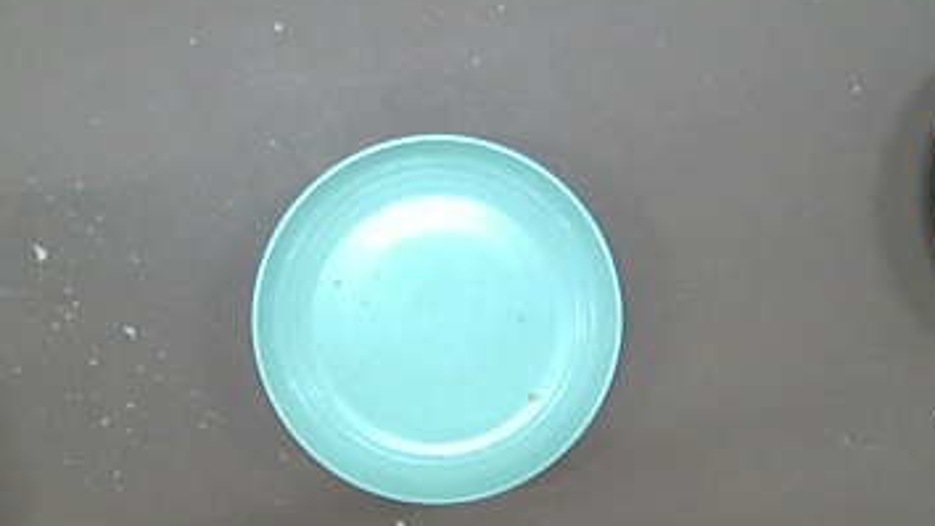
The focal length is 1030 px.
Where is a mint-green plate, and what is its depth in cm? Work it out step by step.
Position in the image: (439, 315)
Opposite edges: (254, 319), (622, 319)
Size in pixels = 622 - 254 = 368 px
Physical size ~ 19.9 cm
Distance = focal length * physical size / size in pixels = 1030 * 19.9 / 368 = 55.7 cm
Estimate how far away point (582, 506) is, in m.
0.59
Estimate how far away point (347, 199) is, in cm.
55.5
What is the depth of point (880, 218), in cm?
57.1
